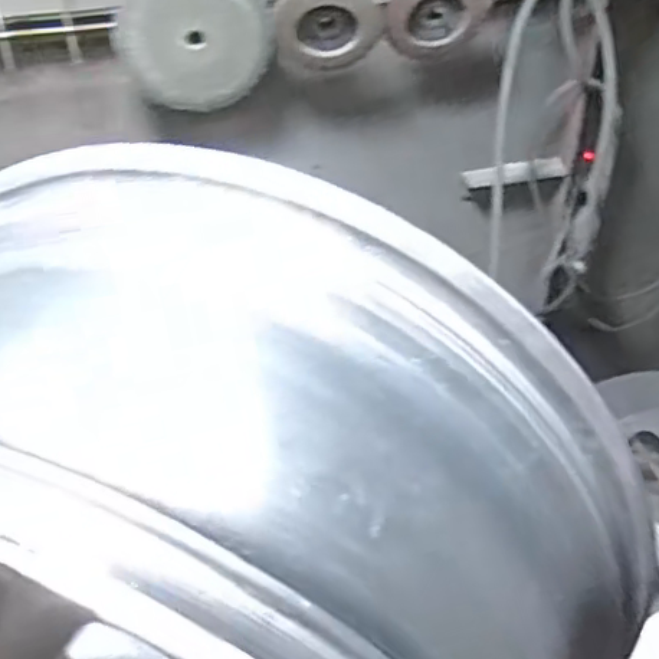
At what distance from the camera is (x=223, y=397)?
1.082ft

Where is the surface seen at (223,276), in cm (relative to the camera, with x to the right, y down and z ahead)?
(-4.8, -2.4, 36.5)

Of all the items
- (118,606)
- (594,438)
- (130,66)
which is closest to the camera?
(118,606)

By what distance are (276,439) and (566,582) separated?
0.547 feet

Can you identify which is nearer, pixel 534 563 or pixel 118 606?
pixel 118 606

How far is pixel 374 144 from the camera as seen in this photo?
2.718ft

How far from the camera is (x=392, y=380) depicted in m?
0.36

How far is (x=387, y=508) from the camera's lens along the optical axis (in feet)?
1.04

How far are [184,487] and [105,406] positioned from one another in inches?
1.92

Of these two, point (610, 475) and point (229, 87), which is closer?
point (610, 475)

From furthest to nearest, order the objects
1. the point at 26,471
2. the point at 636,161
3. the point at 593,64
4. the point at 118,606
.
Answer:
the point at 636,161
the point at 593,64
the point at 26,471
the point at 118,606

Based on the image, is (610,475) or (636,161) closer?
(610,475)

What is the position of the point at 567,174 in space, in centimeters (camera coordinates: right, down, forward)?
(25.8, -16.7, 86.6)

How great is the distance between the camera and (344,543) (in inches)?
11.72

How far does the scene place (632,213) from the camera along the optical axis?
104.6 centimetres

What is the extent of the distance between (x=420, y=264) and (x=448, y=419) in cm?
7.7

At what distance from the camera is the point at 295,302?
36.1cm

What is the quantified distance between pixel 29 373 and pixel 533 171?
0.64 metres

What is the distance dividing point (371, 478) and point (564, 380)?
0.413 feet

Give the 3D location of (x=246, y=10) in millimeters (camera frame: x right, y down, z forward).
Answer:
(-67, -259, 653)

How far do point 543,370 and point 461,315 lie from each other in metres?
0.05

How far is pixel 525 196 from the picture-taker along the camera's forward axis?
0.87 metres

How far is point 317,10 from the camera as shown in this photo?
2.176 ft
